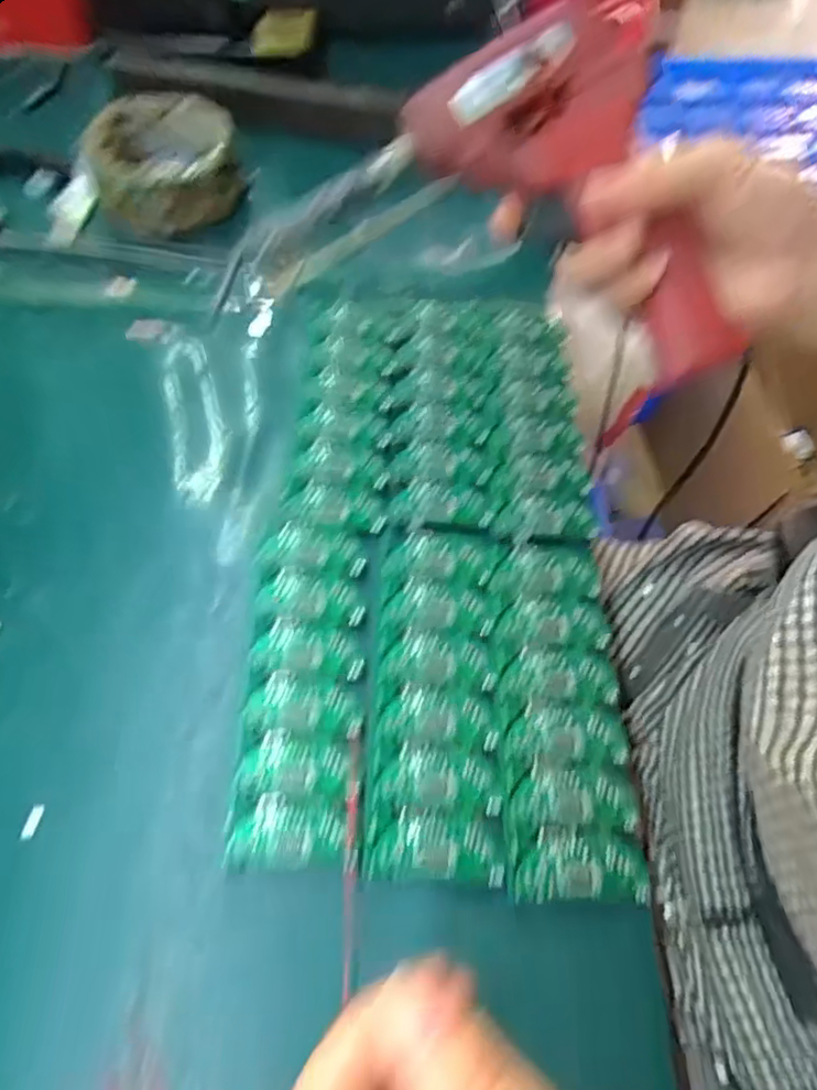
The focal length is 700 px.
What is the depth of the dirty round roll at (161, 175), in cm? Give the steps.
Opposite edges: (77, 160), (239, 160)
Real size ~ 10.0 cm
Size in the image = 239 - 77 = 162 px
Depth = focal length * real size / size in the image = 700 * 10.0 / 162 = 43.2 cm
